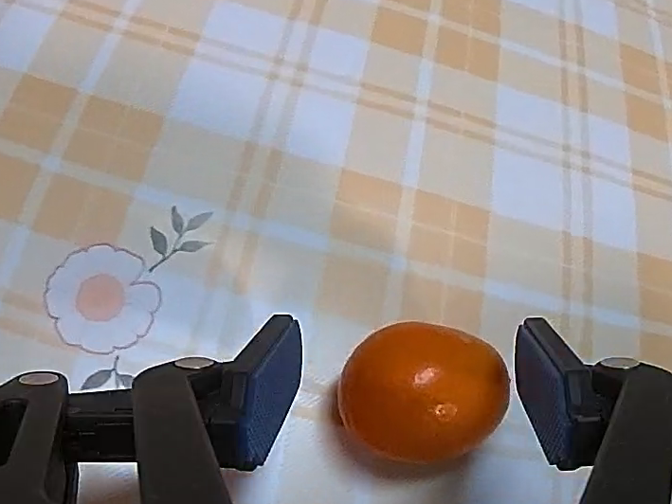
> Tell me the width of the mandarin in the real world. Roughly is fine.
0.04 metres or so.
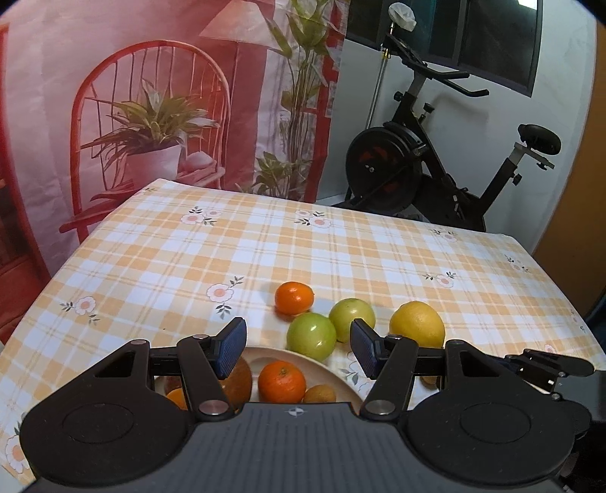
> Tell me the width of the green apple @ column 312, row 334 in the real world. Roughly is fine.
0.04 metres or so.
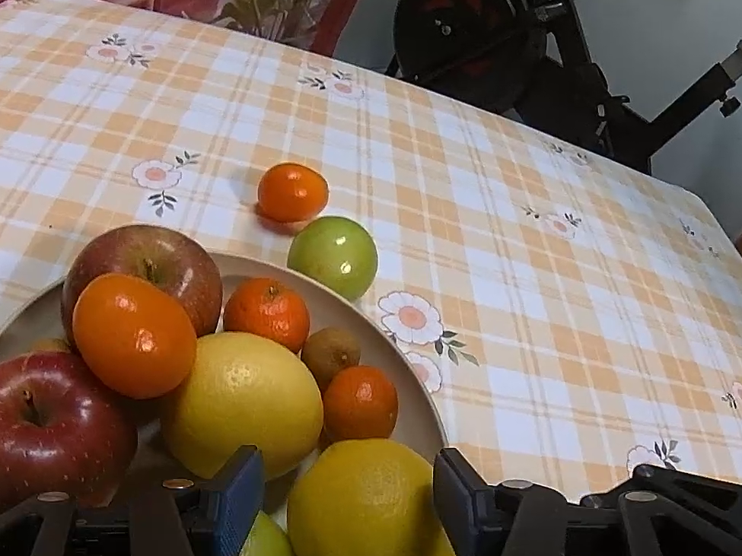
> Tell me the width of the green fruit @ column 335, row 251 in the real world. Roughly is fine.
0.04 metres or so.
